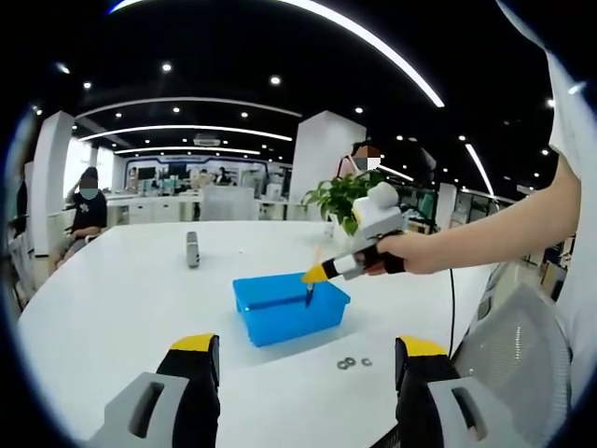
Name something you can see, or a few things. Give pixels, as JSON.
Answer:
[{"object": "worktop", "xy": [112, 300]}]

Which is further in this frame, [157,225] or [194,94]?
[194,94]

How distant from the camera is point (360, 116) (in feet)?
9.891

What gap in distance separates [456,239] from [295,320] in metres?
0.246

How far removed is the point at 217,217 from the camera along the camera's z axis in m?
1.606

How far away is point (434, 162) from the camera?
1.630m

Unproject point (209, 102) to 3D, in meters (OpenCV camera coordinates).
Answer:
(-1.911, -2.710, 2.707)

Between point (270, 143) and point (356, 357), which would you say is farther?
point (270, 143)

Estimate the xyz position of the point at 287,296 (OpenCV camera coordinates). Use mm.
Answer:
(-41, 105, 374)

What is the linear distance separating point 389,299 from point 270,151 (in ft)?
16.732

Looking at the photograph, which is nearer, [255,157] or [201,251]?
[201,251]

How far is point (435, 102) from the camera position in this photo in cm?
146.5

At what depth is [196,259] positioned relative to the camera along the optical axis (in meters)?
0.444

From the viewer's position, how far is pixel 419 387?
0.053 metres

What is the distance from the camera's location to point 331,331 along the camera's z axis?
0.984ft

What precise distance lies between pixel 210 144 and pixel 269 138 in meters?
1.578

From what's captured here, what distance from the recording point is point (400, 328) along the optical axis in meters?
0.315

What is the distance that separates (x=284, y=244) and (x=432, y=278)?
22.09 inches
